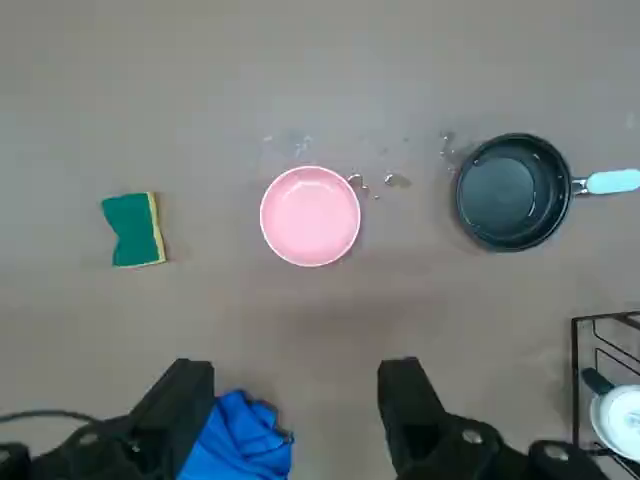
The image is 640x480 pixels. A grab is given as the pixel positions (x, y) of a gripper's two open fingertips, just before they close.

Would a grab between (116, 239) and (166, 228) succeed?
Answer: Yes

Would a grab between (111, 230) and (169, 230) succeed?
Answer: Yes

